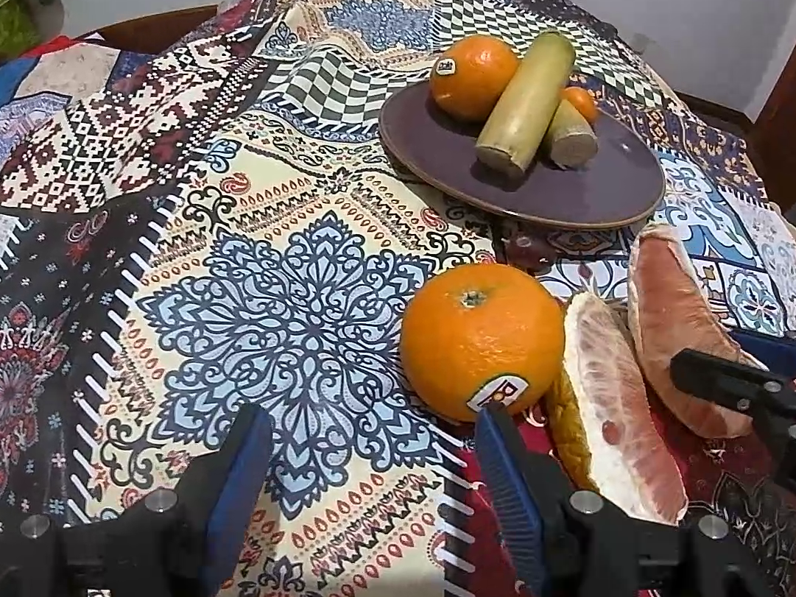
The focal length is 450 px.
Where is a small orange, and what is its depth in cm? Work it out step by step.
Location: (483, 327)
Endpoints: (400, 342), (563, 342)
Size in pixels = 563 - 400 = 163 px
Actual size ~ 5.8 cm
Distance = focal length * actual size / size in pixels = 450 * 5.8 / 163 = 16.0 cm
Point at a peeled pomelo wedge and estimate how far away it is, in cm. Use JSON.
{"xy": [605, 436], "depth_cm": 14.2}
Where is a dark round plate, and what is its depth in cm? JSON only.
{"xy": [618, 188], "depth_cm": 25.6}
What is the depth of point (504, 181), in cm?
25.7
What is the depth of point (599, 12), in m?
1.28
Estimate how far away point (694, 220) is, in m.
0.25
